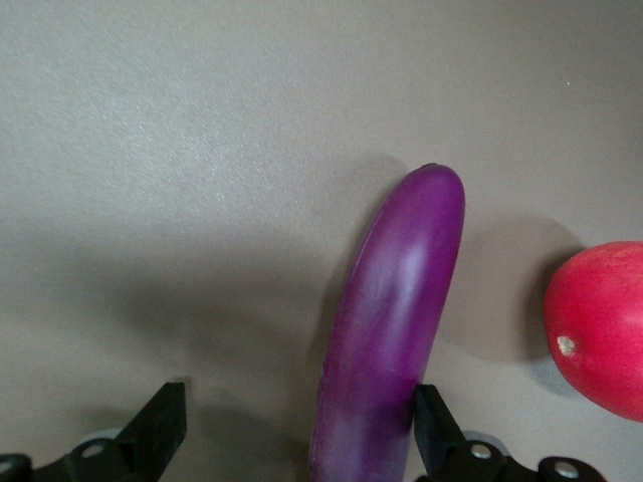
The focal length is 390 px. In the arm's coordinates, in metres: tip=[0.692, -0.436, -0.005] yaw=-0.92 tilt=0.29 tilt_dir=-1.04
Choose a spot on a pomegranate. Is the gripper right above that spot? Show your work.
Pomegranate: at (603, 326)
Spot straight below the gripper: (300, 392)
Gap right in the image ~ 0.109 m
Gap up in the image ~ 0.031 m
Image right, in the arm's axes = (cos(yaw), sin(yaw)) = (cos(-0.92), sin(-0.92)) = (0.606, -0.796)
Image up, in the arm's axes = (-sin(yaw), cos(yaw)) = (0.796, 0.606)
Move = gap right * image right + gap up * image up = 0.109 * (0.606, -0.796) + 0.031 * (0.796, 0.606) = (0.091, -0.068) m
New position = tip + move = (0.692, -0.436) + (0.091, -0.068) = (0.783, -0.504) m
Distance to move = sqrt(0.091**2 + (-0.068)**2) = 0.114 m
Lined up (within 0.02 m)? 0.114 >= 0.02, so no
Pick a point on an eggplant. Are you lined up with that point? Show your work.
Eggplant: at (403, 301)
Spot straight below the gripper: (300, 392)
Gap right in the image ~ 0.032 m
Gap up in the image ~ 0.045 m
Image right, in the arm's axes = (cos(yaw), sin(yaw)) = (cos(-0.92), sin(-0.92)) = (0.606, -0.796)
Image up, in the arm's axes = (-sin(yaw), cos(yaw)) = (0.796, 0.606)
Move = gap right * image right + gap up * image up = 0.032 * (0.606, -0.796) + 0.045 * (0.796, 0.606) = (0.055, 0.002) m
New position = tip + move = (0.692, -0.436) + (0.055, 0.002) = (0.747, -0.434) m
Distance to move = sqrt(0.055**2 + 0.002**2) = 0.055 m
Lined up (within 0.02 m)? 0.055 >= 0.02, so no
